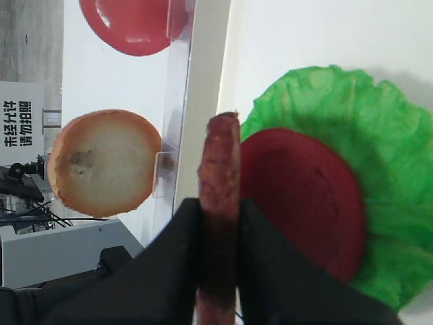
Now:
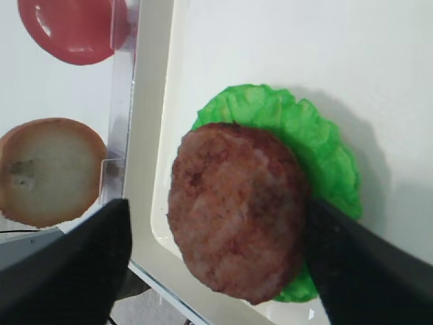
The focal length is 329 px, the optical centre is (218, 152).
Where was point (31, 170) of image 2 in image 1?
[89, 161]
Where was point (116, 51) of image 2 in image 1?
[172, 41]
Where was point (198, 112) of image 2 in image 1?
[254, 100]
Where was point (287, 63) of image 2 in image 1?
[363, 41]
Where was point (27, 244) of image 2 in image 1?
[97, 231]
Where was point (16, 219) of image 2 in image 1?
[74, 208]
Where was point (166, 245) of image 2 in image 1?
hidden
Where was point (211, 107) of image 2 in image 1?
[269, 95]
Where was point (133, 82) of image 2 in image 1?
[188, 72]
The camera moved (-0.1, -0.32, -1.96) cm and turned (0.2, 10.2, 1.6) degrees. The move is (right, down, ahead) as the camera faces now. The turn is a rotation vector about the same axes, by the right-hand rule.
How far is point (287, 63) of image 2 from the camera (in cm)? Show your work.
Match in image 1: (363, 41)
Lens distortion: small
With the camera's turn undone = (363, 41) rotated by (-0.2, -10.2, -1.6) degrees = (295, 46)
Parallax in y = 46 - 63 = -17 px
Pixels from centre = 46 - 152 = -106 px
Depth = (focal length * move down - pixels from centre * move ahead) / parallax = (329 * (-0.32) - (-106) * (-1.96)) / (-17) = (-105.28 - 207.76) / (-17) = -313.04 / (-17) = 18.4 cm
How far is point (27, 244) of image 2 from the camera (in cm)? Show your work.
Match in image 1: (97, 231)
Lens distortion: small
With the camera's turn undone = (97, 231) rotated by (-0.2, -10.2, -1.6) degrees = (27, 244)
Parallax in x = 27 - 27 = 0 px, too small to triangulate
Depth by eye: about 90.9 cm
